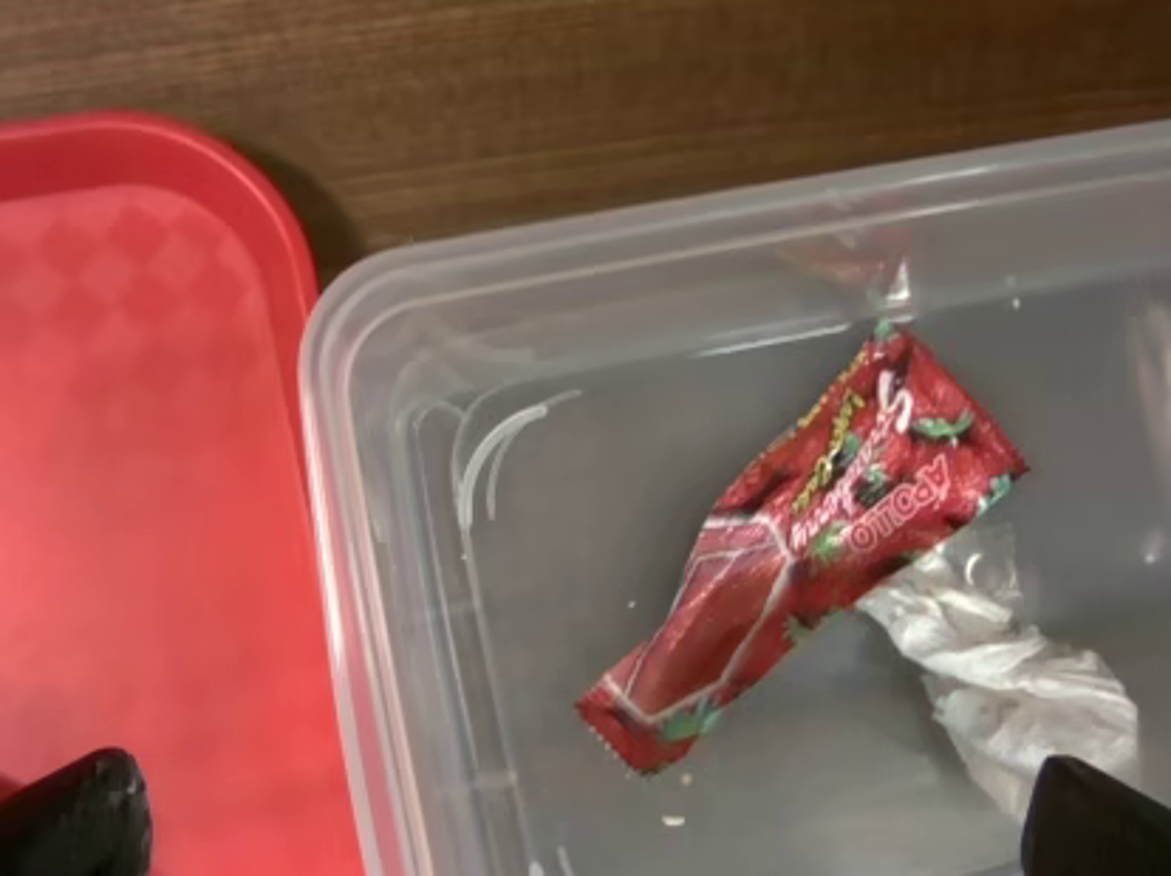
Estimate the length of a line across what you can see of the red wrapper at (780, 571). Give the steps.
Real size ≈ 13.5 cm
Edge pixels: (607, 745), (961, 391)
Apparent size = √((961 − 607)² + (745 − 391)²) = 501 px
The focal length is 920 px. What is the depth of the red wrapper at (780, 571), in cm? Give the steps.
Depth = focal length × real size / apparent size = 920 × 13.5 / 501 = 24.8 cm
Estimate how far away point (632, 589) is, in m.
0.251
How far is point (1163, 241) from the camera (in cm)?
27.0
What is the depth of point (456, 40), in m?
0.256
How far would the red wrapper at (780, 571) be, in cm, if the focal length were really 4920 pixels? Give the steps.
Depth = focal length × real size / apparent size = 4920 × 13.5 / 501 = 132.6 cm
